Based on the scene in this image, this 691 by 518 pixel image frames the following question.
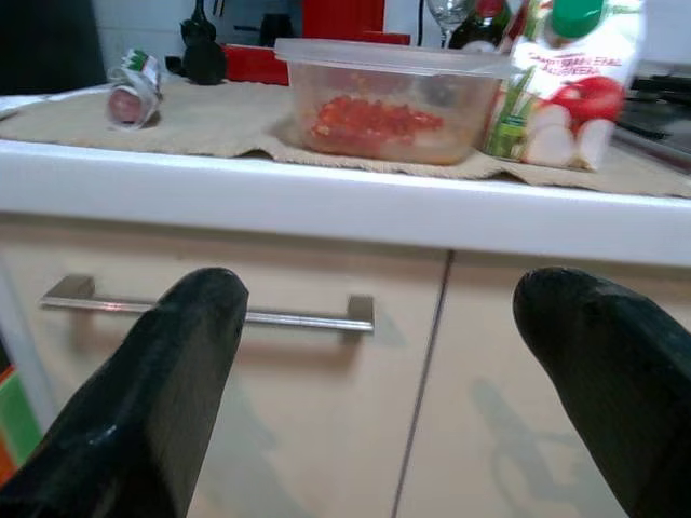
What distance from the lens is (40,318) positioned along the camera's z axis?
1.010 feet

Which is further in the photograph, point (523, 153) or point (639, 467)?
point (523, 153)

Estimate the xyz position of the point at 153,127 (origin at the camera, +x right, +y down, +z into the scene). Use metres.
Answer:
(-0.129, -0.086, 0.292)

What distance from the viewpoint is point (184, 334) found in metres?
0.071

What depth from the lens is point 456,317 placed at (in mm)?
290

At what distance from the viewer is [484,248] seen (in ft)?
0.823

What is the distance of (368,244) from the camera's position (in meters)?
0.264

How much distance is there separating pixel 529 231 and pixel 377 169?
0.092 m

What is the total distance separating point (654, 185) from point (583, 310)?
232 millimetres

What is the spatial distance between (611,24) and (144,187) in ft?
0.910

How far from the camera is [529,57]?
25.5 centimetres

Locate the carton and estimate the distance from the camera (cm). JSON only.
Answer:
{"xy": [561, 92], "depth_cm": 25.3}

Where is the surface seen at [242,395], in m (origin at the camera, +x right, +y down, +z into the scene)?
(-0.079, 0.107, 0.334)

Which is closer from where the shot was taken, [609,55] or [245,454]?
[609,55]

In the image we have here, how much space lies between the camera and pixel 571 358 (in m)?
0.084

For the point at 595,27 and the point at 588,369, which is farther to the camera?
the point at 595,27

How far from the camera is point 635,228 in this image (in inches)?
9.49

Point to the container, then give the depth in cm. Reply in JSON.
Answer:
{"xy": [390, 97], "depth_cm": 24.0}

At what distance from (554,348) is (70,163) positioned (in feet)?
0.837
